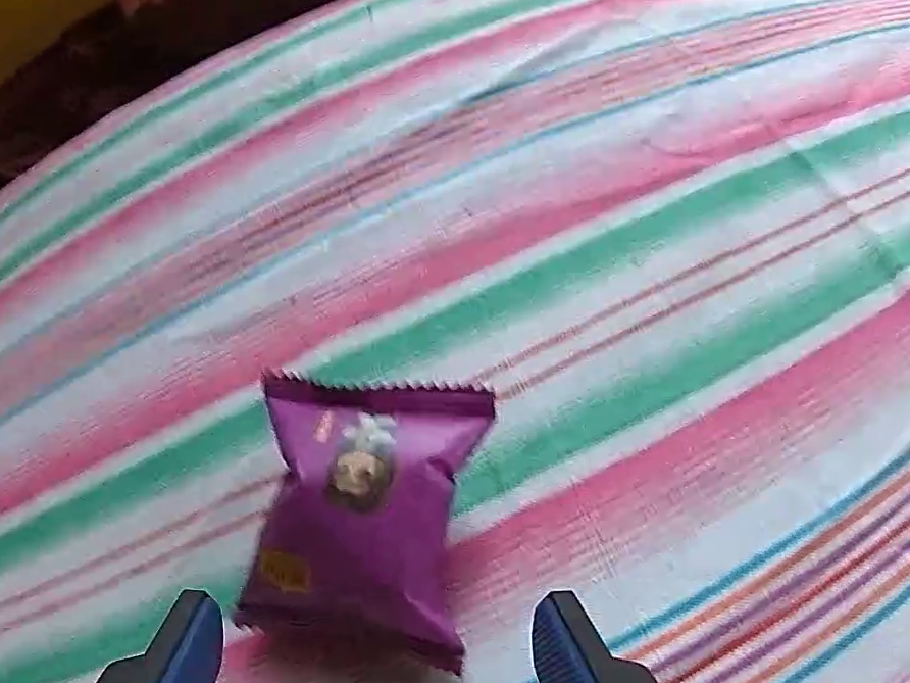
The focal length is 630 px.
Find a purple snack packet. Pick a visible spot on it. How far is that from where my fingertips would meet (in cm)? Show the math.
Where the fingertips would meet: pixel (380, 606), depth ≈ 12.9 cm
Purple snack packet: pixel (352, 542), depth ≈ 13.5 cm
Forward = object depth - fingertip depth = 13.5 - 12.9 = 0.6 cm
Right of the fingertips ≈ -0.6 cm
Down from the fingertips ≈ -1.3 cm
Distance = √(forward² + right² + down²) = √(0.6² + (-0.6)² + (-1.3)²) = 1.6 cm
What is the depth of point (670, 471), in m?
0.147
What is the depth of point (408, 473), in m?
0.136
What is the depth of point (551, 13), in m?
0.223
